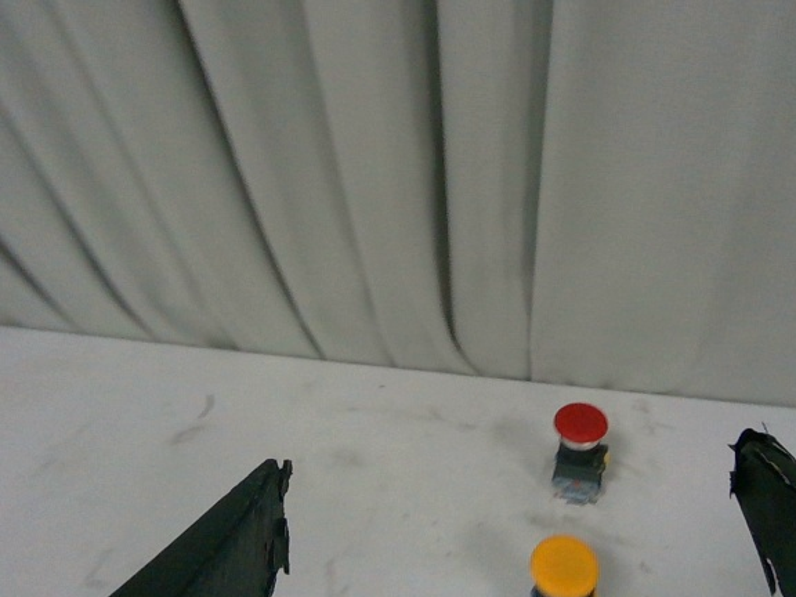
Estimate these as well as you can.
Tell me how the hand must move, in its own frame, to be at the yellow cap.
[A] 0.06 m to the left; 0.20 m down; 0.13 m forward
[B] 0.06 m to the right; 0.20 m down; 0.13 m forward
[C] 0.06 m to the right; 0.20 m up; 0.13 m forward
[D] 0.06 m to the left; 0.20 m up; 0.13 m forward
[B]
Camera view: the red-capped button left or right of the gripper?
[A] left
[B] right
[B]
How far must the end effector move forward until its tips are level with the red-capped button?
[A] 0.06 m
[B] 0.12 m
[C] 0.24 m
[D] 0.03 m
[C]
